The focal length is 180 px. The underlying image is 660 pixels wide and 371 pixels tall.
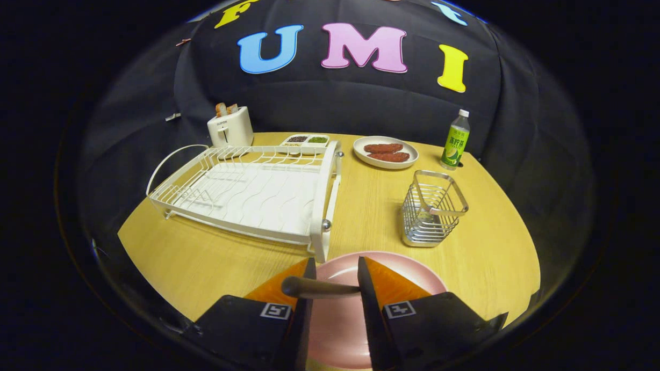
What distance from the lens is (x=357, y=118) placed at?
27.20 inches

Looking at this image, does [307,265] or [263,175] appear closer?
[307,265]

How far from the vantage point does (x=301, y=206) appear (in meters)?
0.340

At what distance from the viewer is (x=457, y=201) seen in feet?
1.110

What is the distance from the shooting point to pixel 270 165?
1.575 feet

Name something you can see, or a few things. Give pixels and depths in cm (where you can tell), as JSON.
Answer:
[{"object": "white toaster", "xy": [230, 127], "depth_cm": 45.8}, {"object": "wire basket", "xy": [431, 215]}, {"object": "white dish rack", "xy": [248, 191], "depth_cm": 38.4}, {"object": "wooden table", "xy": [216, 258], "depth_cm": 23.3}, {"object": "green bottle", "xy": [455, 141], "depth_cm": 40.3}, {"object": "pink plate", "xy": [415, 271], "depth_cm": 20.6}]

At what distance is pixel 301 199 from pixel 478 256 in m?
0.375

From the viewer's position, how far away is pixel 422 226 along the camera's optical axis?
0.770ft

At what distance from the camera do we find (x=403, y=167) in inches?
17.77

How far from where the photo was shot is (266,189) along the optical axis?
388mm

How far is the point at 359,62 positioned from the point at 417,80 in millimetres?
251

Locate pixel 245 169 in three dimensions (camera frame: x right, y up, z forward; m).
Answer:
(-0.238, 0.052, 0.458)

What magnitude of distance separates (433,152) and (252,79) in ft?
2.789

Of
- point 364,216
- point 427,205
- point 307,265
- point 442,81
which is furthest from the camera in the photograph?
point 442,81

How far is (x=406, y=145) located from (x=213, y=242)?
2.023 ft

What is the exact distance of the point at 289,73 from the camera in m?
0.576

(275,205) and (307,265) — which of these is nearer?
(307,265)

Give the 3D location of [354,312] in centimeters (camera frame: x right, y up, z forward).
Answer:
(2.8, -18.3, 16.4)
